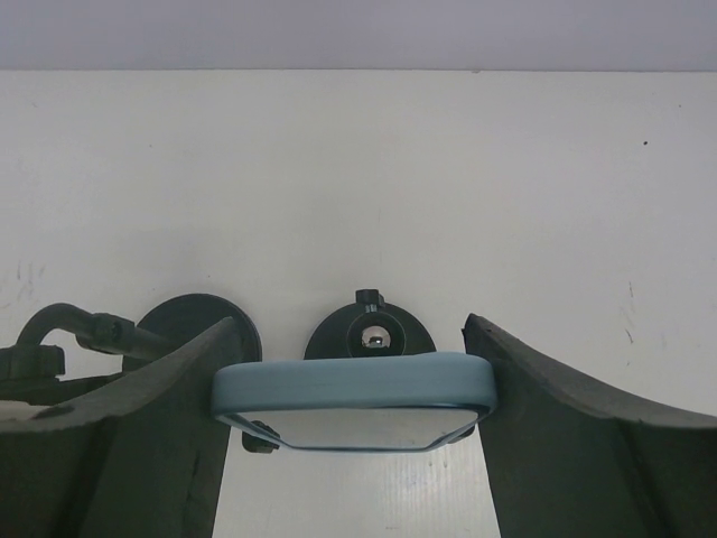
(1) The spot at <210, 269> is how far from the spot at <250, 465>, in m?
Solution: roughly 0.170 metres
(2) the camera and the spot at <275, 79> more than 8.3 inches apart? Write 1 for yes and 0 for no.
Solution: 1
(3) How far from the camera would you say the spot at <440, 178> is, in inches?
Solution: roughly 16.7 inches
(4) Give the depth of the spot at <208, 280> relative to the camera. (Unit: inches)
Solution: roughly 15.3 inches
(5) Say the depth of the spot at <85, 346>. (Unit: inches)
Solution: roughly 9.0 inches
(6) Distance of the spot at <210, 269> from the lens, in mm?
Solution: roughly 392 millimetres
